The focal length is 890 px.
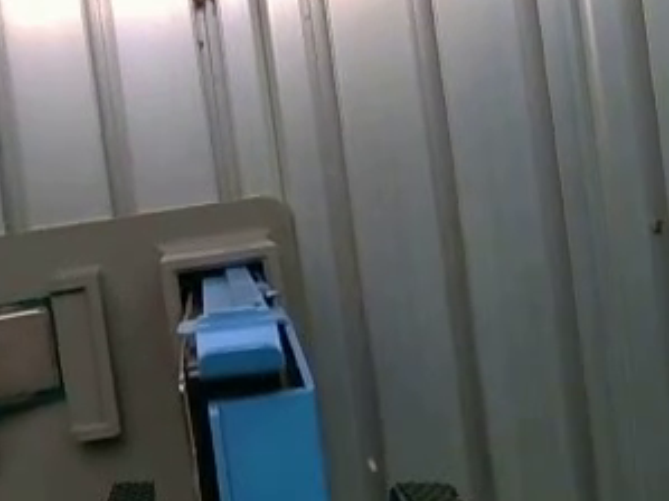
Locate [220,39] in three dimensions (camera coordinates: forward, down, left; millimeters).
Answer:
(327, -79, 43)

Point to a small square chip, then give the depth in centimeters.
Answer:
[12,352], 30.4 centimeters

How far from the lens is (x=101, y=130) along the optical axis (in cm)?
32.0

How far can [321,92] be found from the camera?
0.332 metres

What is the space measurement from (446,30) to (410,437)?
0.153m

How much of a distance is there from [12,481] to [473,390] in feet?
0.571

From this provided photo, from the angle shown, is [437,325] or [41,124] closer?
[41,124]

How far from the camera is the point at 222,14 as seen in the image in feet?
1.057

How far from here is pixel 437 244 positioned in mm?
342

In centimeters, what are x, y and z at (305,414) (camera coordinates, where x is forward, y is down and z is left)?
(17.5, 3.2, 0.6)

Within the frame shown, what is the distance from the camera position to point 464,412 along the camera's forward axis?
0.349 meters

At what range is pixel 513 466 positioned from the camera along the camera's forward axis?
353 mm

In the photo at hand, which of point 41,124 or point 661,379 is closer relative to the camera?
point 41,124

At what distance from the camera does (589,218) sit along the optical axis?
1.150 feet

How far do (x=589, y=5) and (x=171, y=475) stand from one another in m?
0.235

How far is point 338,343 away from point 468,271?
0.056 m

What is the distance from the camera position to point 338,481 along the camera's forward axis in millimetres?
346

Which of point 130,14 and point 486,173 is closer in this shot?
point 130,14
